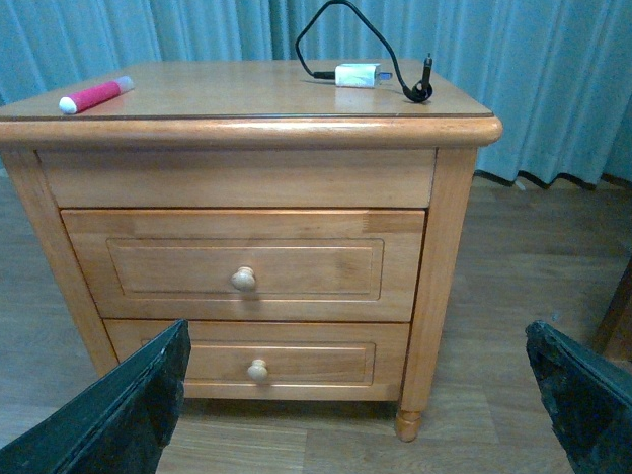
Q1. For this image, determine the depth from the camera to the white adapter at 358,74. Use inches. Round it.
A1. Roughly 18 inches

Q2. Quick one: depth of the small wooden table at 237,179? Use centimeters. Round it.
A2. Roughly 38 centimeters

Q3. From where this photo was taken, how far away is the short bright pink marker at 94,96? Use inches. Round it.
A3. Roughly 16 inches

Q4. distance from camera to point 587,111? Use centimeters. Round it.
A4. Roughly 126 centimeters

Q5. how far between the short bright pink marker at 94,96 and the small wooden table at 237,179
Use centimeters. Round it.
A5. Roughly 17 centimeters

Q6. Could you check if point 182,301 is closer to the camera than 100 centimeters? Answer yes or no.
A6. Yes

